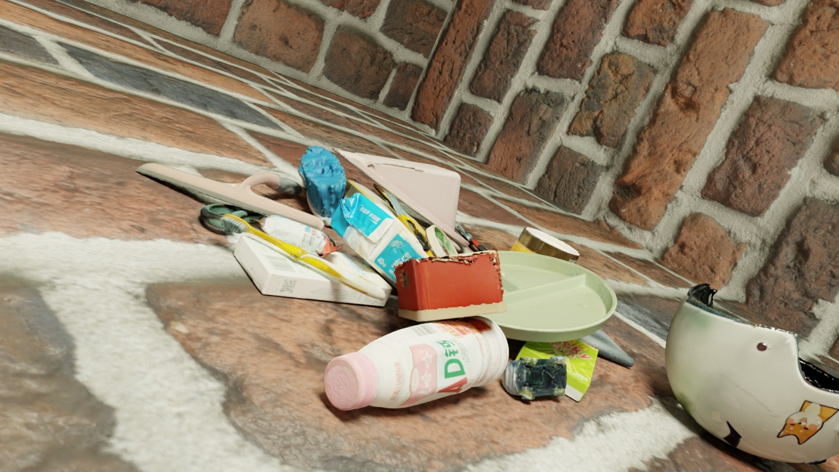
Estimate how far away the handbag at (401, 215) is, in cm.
98.7
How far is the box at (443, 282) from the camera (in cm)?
61.4
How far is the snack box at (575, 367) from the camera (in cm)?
75.2
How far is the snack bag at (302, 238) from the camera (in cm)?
65.8
